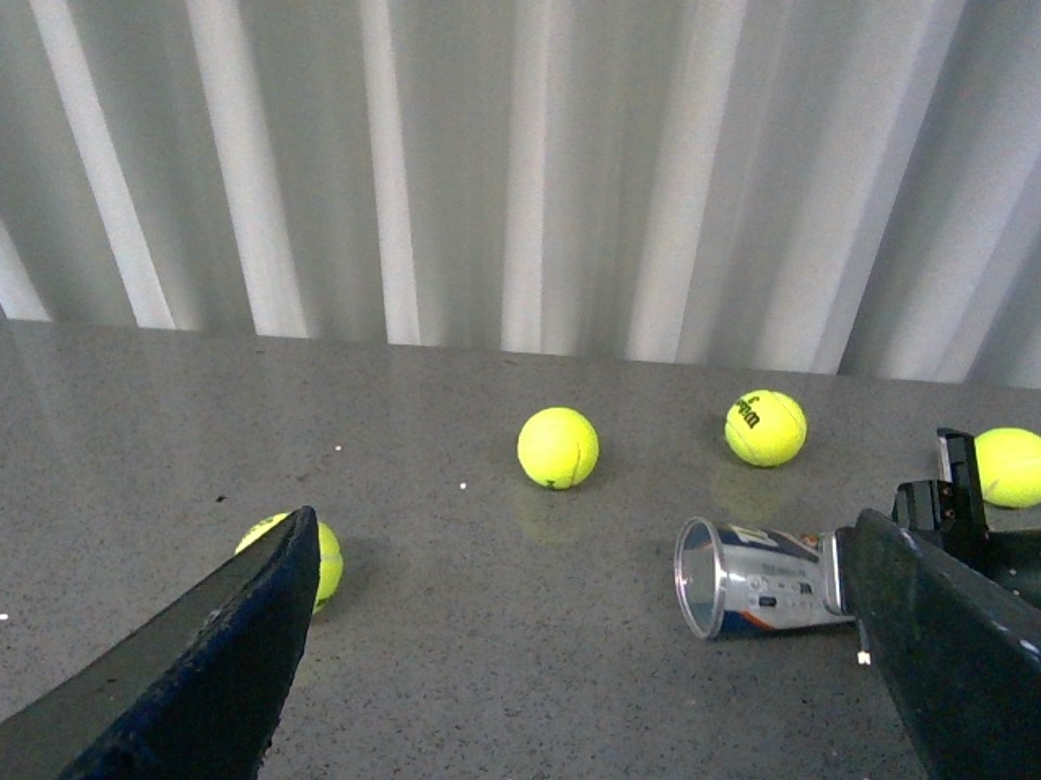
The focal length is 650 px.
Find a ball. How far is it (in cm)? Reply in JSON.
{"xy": [558, 446], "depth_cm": 52.3}
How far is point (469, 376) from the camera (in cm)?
71.7
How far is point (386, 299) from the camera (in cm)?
74.8
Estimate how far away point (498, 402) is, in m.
0.672
